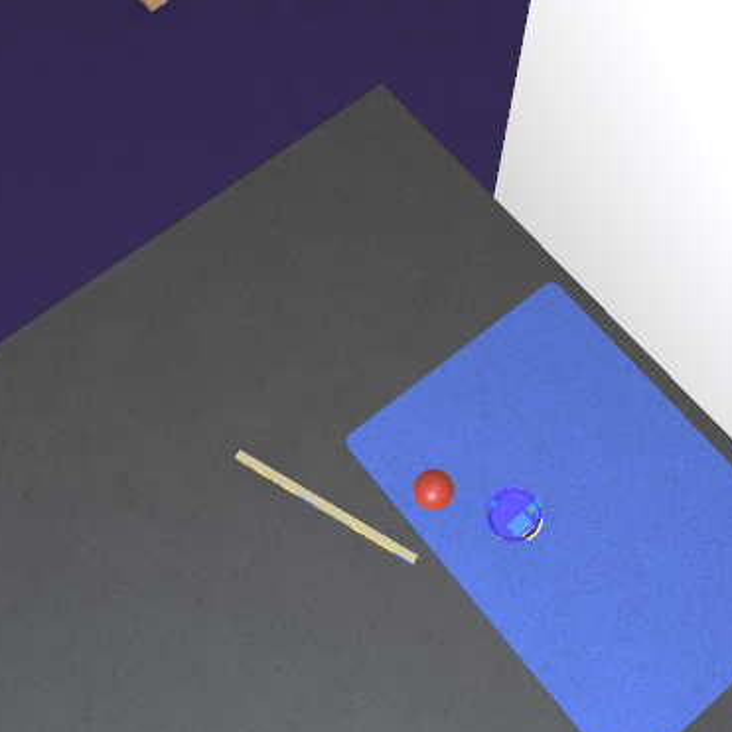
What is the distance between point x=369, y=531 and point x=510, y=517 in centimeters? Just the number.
14.5
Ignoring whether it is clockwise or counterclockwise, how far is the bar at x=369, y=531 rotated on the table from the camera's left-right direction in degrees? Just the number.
31
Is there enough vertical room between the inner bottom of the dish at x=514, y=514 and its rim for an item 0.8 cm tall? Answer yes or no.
yes
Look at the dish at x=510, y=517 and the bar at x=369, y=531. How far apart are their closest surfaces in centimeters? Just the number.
7.7
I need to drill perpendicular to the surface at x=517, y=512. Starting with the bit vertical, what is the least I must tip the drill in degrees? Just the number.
1
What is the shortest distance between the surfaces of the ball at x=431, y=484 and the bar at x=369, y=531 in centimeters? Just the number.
4.4
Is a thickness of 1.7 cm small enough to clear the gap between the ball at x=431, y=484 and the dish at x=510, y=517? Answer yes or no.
yes
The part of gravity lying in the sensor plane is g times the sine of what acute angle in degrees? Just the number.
21
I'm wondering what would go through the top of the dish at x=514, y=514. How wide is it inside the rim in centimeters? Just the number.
5.5
